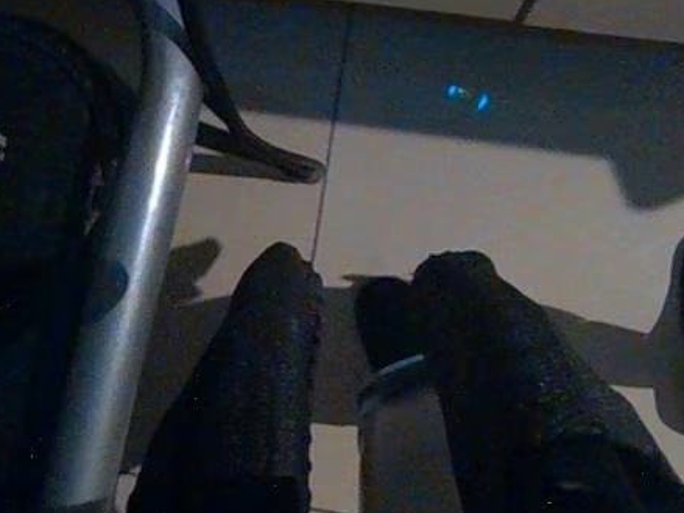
Q: distance between the grey metal stand seen at (130, 268) and the spot at pixel (611, 200)?
approximately 52.5 centimeters
How far does the grey metal stand seen at (130, 268) lie from the point of view of this shot?
approximately 23.4 centimeters
Does the spot at pixel (270, 438) or the spot at pixel (611, 200) sit farther from the camera?
the spot at pixel (611, 200)
How far is the spot at pixel (162, 161) to the spot at pixel (270, 438)?
approximately 19.4 centimeters
